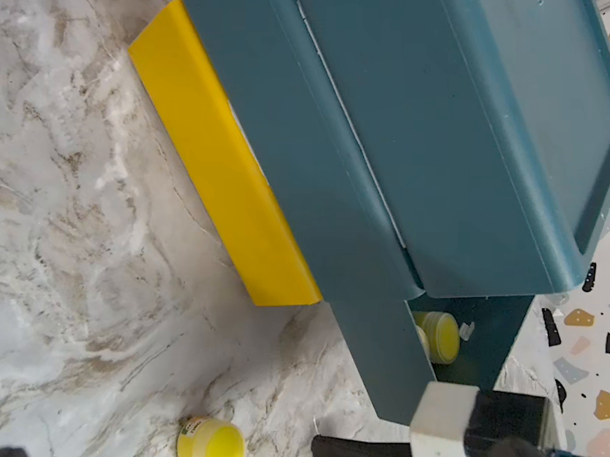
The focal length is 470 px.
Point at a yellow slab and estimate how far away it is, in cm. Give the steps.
Location: (166, 51)
Edges: (152, 21), (287, 304)
Size in pixels = √((287 - 152)² + (304 - 21)²) = 314 px
True size ≈ 19.8 cm
Distance = focal length · true size / size in pixels = 470 · 19.8 / 314 = 29.6 cm
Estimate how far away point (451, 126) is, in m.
0.201
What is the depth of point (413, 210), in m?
0.231
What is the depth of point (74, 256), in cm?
29.2
